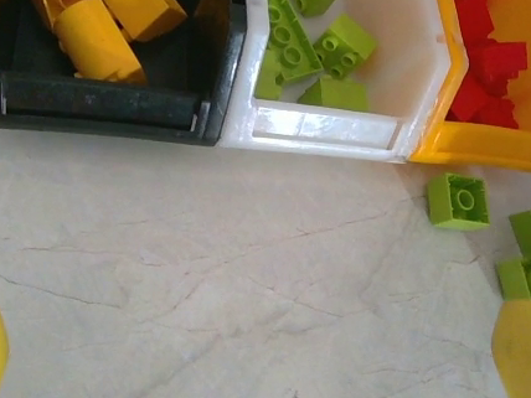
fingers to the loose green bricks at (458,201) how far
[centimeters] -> 25.9 centimeters
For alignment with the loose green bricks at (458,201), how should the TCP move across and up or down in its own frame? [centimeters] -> 13.7 centimeters right and 9.8 centimeters down
